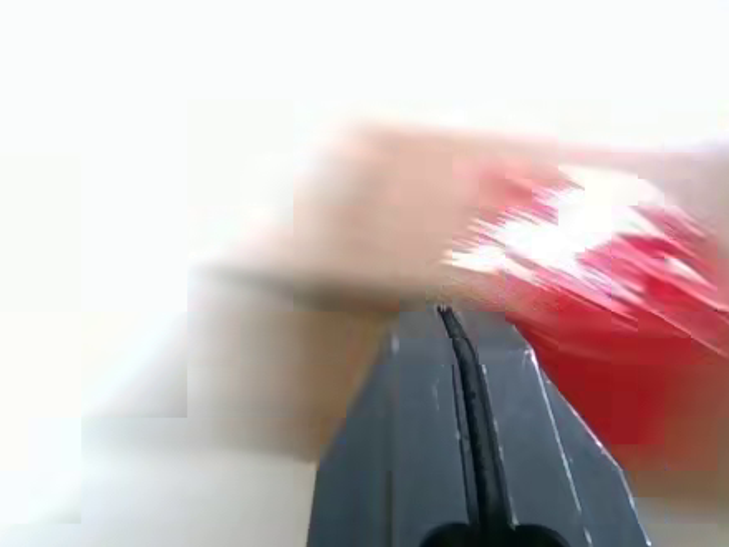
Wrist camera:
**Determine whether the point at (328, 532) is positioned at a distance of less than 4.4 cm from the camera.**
No

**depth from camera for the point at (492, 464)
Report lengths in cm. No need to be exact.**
From the lens, the point at (492, 464) is about 6 cm away.

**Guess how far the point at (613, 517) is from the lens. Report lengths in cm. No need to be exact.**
Seen from the camera, the point at (613, 517) lies at a depth of 6 cm.

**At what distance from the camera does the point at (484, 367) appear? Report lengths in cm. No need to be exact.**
Seen from the camera, the point at (484, 367) lies at a depth of 7 cm.

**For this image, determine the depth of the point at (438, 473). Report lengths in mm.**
In this image, the depth of the point at (438, 473) is roughly 60 mm.

